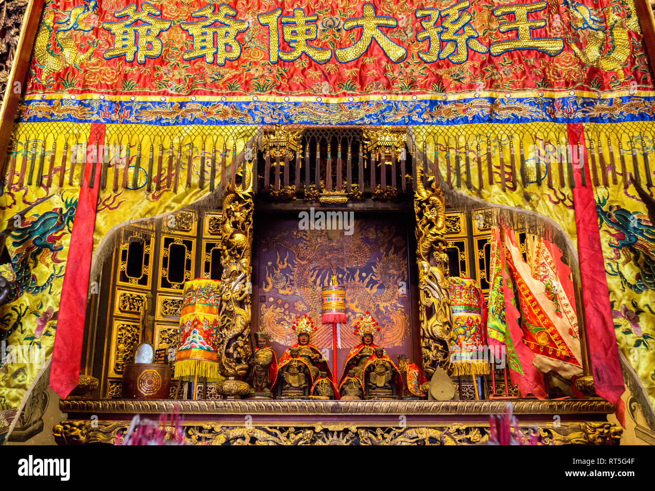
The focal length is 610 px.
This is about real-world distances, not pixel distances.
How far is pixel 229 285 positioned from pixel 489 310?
2.25 metres

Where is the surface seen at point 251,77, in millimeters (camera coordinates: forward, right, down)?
(5331, -668, -1474)

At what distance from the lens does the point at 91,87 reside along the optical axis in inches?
208

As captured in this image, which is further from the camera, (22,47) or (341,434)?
(22,47)

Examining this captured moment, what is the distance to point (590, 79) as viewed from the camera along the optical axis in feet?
17.2

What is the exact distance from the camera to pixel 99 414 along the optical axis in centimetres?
452

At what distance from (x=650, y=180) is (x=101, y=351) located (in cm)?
491

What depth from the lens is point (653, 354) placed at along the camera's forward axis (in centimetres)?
465

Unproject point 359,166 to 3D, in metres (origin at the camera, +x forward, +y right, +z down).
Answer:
(5.13, 0.27, -0.67)

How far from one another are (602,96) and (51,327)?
493 centimetres

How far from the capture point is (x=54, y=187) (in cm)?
510

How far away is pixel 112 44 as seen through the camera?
5387mm

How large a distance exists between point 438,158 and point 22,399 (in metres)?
3.81

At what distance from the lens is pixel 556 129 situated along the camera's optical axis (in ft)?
16.7

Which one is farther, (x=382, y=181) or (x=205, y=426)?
(x=382, y=181)

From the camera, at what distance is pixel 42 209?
16.6 feet

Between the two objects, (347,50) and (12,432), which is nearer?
(12,432)

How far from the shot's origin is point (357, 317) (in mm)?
6001

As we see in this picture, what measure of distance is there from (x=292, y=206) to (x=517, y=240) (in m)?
2.22

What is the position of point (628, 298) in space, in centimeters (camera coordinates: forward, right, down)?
(479, 237, 42)

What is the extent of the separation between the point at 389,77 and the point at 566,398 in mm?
2993
